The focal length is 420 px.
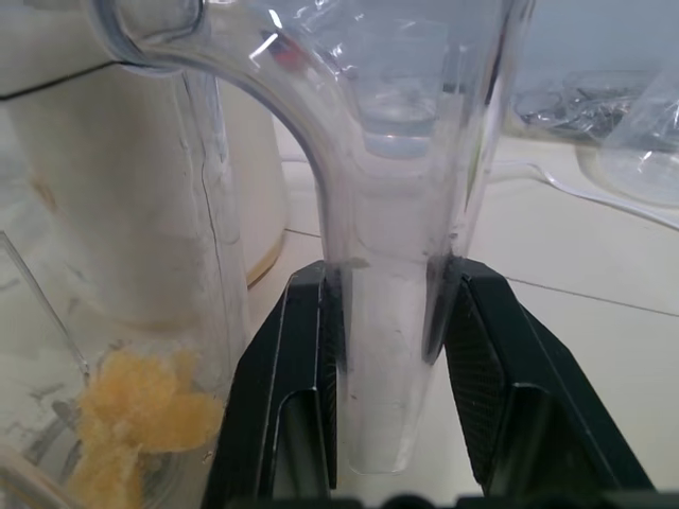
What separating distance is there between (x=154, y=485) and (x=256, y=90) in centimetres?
14.0

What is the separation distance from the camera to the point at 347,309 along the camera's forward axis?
7.8 cm

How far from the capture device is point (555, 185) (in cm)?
39.8

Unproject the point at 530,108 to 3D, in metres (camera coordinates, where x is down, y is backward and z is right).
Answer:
(-0.166, -0.469, 0.221)

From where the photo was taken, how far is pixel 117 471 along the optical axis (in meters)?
0.138

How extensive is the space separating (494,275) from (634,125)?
1.314 ft

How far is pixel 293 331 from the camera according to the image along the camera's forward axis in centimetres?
6.8

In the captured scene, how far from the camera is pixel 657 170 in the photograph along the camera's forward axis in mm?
396

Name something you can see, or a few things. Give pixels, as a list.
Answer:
- clear handle (387, 212)

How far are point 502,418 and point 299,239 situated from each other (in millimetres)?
248

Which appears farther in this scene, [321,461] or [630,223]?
[630,223]

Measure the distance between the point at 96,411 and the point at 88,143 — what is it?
0.090 metres

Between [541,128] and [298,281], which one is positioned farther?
[541,128]

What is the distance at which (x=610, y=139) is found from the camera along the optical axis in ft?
1.289

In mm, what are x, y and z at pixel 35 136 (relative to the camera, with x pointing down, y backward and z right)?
(-31, -109, -79)

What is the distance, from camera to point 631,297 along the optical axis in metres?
0.280

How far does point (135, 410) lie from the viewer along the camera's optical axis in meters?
0.140
